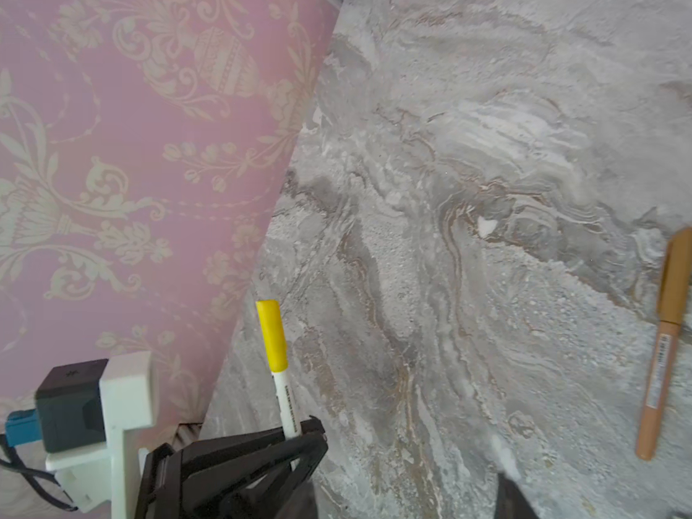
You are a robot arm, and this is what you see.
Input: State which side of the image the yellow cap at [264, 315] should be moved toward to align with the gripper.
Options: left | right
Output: right
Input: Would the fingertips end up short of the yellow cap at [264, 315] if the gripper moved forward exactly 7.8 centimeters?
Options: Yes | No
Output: Yes
